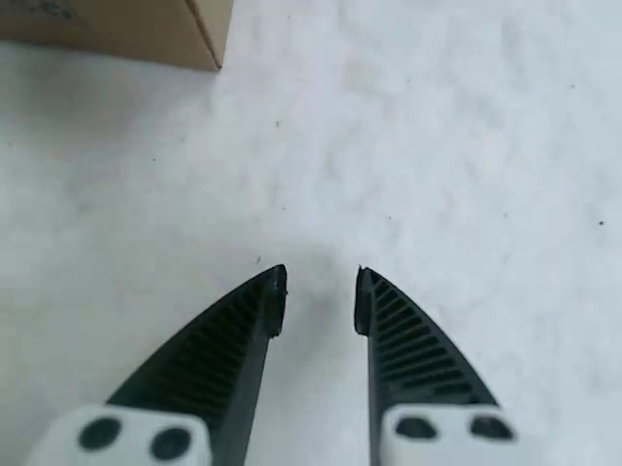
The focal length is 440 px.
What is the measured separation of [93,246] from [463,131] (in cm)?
16.1

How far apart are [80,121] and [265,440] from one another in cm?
15.0

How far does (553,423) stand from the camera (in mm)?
179

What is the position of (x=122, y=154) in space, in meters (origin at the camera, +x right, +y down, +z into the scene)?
(-0.081, -0.032, 0.182)

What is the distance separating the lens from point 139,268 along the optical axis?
17.7 centimetres

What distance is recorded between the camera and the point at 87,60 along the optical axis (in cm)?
18.4

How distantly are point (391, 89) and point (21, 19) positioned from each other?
14.6 cm

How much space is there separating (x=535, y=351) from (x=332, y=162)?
11.5 cm

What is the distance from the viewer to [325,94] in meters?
0.188

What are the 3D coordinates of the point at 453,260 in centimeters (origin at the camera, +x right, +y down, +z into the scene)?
(5.6, 1.1, 18.3)

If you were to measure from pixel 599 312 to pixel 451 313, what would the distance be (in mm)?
63

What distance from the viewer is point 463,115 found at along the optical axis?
0.190m

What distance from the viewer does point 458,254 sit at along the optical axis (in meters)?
0.184

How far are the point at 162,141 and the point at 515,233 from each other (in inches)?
6.02

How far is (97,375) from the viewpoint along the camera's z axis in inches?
6.78

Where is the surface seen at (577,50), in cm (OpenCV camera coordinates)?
(11.5, -8.1, 19.6)

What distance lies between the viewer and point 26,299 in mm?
174

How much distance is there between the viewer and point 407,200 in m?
0.185
